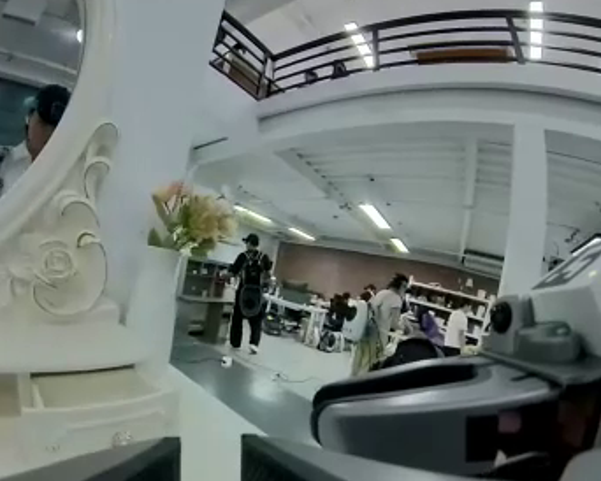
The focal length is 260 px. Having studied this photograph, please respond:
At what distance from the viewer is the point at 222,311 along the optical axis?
360.3 cm

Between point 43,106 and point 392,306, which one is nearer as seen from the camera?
point 43,106

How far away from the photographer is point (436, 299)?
506.1 cm

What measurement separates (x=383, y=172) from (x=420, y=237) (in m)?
2.079

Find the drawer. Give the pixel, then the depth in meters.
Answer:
(85,392), 0.217 meters

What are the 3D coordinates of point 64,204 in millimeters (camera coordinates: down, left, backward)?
(-72, 313, -279)

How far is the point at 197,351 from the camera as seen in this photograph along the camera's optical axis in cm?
255.7

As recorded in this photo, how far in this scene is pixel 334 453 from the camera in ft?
0.229

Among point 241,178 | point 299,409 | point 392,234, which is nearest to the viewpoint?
point 299,409

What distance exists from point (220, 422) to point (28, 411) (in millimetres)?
277

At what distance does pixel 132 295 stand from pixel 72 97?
33.1 cm

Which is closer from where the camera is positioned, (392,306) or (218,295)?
(392,306)

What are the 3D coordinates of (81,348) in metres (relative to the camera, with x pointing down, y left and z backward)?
(0.122, 0.261, -0.228)

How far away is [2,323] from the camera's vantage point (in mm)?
197

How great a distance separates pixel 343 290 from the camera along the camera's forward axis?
5.000 metres

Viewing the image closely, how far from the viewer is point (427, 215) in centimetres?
448.8

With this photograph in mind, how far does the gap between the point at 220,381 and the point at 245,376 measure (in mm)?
348

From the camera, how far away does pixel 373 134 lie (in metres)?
2.474
